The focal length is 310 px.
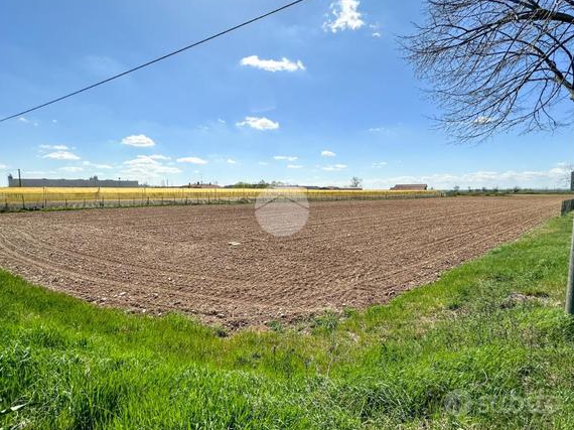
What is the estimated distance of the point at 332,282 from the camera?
8.82 metres

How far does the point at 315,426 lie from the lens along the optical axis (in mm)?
2406

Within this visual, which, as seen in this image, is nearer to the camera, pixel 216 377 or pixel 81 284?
pixel 216 377

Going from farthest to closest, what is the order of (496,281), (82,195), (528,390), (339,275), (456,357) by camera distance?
(82,195) > (339,275) > (496,281) > (456,357) > (528,390)

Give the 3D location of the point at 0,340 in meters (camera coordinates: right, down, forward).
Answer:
(-3.35, 1.48, 3.58)

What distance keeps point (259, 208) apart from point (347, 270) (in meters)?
31.2

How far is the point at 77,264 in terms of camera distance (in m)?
10.4

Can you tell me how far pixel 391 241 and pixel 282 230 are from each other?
7.03 metres

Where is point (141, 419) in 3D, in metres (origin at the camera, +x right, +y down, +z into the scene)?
(-1.10, 1.54, 2.34)

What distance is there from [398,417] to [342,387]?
60 centimetres

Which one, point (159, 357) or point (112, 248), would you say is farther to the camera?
point (112, 248)

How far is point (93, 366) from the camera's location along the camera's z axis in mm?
3085

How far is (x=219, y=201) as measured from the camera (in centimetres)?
5384

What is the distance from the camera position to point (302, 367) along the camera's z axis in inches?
164

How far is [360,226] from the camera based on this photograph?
22719mm

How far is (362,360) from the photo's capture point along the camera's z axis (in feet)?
13.9

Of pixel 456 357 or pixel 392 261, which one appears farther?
pixel 392 261

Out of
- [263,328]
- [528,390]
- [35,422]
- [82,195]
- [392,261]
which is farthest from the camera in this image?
[82,195]

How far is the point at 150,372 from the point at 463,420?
2878mm

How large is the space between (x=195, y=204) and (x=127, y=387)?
45.7m

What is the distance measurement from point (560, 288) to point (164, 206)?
41.3 metres

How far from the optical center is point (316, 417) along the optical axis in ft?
8.33

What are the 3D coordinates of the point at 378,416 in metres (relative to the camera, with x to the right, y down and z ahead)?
(0.78, 1.72, 2.67)
